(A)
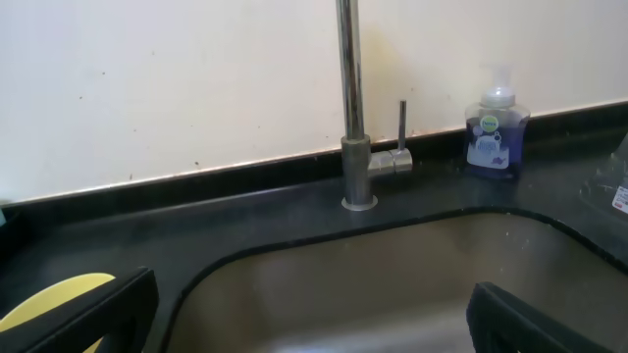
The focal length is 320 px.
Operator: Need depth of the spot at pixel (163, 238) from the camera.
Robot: around 16.9 in
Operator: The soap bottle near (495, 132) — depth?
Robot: around 18.1 in
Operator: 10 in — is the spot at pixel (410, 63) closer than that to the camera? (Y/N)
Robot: N
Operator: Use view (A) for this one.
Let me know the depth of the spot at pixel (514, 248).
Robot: around 16.6 in
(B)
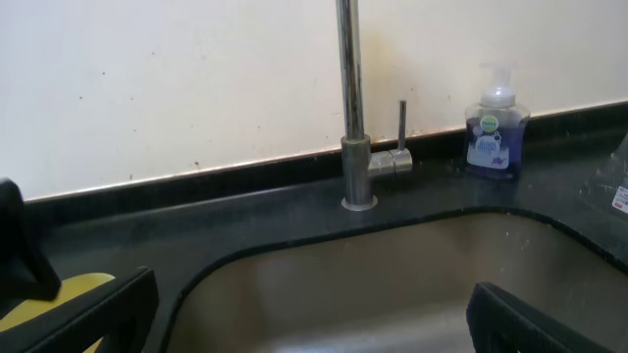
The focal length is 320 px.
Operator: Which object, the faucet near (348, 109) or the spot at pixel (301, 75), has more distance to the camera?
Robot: the spot at pixel (301, 75)
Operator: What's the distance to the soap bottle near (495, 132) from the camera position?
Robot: around 18.1 in
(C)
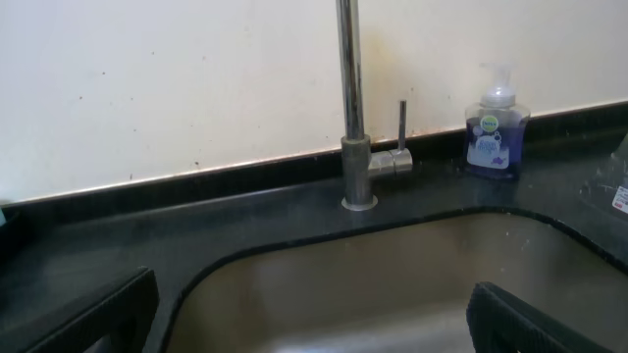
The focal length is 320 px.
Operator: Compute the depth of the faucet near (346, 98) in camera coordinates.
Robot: around 15.5 in
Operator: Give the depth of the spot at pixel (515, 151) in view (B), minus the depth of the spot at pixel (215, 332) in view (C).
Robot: 3.1 in
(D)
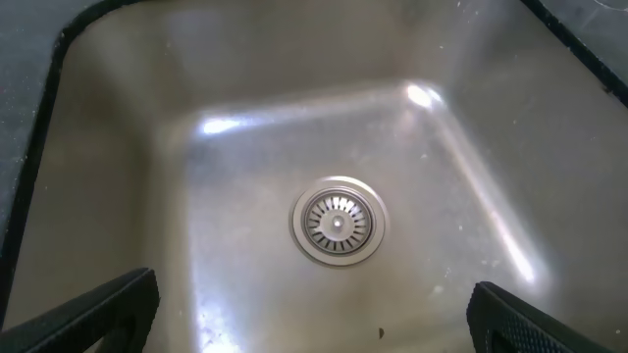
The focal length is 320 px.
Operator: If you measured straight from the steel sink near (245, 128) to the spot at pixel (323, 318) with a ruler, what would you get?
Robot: around 10.6 in
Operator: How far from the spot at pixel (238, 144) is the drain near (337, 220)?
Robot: around 6.7 in
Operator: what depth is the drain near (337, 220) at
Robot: around 15.9 in
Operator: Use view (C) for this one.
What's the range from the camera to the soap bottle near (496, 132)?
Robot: around 18.0 in
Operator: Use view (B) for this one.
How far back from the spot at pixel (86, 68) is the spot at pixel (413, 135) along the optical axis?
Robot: around 4.0 in
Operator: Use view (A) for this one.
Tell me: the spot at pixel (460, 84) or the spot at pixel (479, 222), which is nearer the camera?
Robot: the spot at pixel (479, 222)
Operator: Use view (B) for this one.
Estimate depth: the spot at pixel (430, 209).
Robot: around 16.6 in
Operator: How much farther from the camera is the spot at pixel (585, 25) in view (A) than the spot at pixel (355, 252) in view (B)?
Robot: 3.3 in
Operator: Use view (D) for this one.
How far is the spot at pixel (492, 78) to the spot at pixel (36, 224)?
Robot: around 17.7 in
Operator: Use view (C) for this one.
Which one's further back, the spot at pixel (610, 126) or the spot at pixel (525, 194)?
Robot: the spot at pixel (610, 126)
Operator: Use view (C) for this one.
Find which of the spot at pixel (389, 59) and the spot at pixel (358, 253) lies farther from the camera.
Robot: the spot at pixel (389, 59)
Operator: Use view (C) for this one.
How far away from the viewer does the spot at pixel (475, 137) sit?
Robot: around 18.9 in
